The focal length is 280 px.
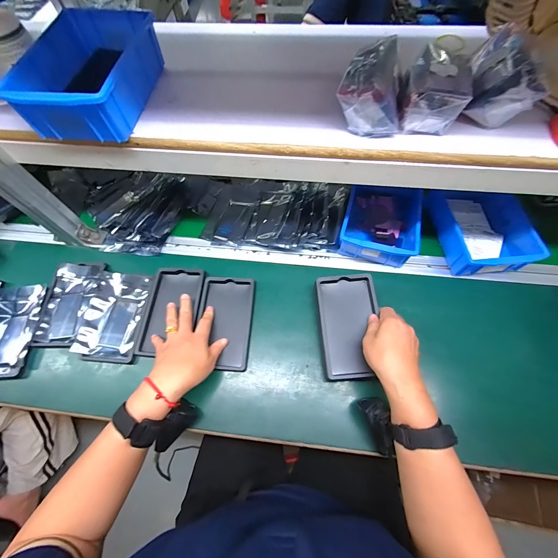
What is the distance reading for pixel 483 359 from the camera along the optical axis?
19.49 inches

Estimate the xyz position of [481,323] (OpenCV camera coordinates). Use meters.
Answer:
(0.370, 0.082, 0.504)

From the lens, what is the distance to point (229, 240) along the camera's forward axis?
0.552 metres

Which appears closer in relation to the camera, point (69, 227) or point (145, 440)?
point (145, 440)

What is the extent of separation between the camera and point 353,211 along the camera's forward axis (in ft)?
1.873

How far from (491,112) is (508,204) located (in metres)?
0.254

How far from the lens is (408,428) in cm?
33.1

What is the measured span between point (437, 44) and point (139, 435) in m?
0.712

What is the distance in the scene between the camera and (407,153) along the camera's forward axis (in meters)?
0.337

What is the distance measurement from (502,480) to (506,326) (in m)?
0.739

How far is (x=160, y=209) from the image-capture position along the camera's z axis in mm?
556

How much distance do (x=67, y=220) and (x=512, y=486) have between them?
1.370m

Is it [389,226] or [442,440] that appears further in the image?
[389,226]

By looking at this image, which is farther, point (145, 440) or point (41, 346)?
point (41, 346)

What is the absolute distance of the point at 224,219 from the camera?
0.572m

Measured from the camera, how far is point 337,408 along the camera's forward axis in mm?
424

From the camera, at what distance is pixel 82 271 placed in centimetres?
52.4

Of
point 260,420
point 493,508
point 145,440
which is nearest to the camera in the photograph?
point 145,440

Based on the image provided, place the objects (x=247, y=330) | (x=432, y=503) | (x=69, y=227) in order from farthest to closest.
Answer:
(x=69, y=227) → (x=247, y=330) → (x=432, y=503)

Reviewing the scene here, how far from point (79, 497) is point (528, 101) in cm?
67.0

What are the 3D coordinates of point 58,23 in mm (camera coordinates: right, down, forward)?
(-298, -344, 372)

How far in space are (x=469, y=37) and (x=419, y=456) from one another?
593mm

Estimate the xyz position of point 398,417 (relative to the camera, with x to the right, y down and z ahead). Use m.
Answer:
(0.147, 0.171, 0.339)
